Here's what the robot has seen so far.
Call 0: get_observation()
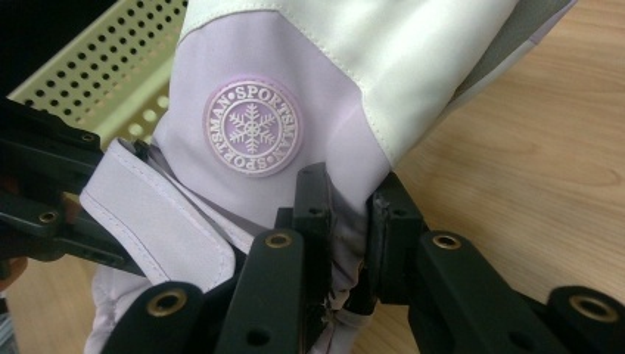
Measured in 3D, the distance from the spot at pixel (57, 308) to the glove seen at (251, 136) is 0.294 m.
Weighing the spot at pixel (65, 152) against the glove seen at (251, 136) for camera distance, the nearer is the glove seen at (251, 136).
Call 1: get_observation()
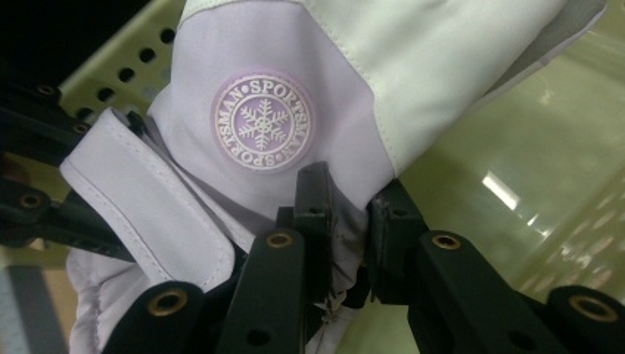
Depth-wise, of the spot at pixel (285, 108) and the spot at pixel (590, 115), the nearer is the spot at pixel (285, 108).
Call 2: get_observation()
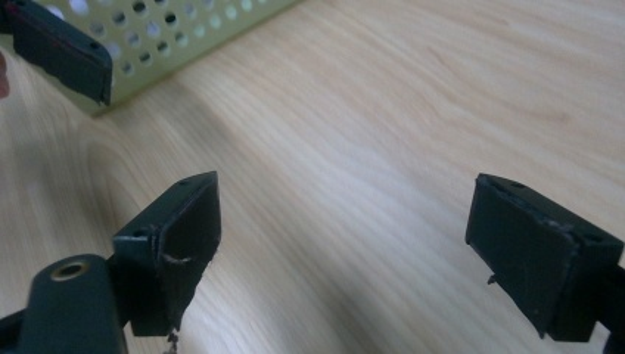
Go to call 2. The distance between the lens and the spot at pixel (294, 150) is 0.196 m.
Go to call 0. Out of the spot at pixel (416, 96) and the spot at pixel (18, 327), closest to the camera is the spot at pixel (416, 96).
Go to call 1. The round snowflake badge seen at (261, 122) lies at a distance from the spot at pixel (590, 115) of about 0.165 m.
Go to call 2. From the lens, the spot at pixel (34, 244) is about 0.184 m away.
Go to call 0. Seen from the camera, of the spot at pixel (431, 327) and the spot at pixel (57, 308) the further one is the spot at pixel (57, 308).
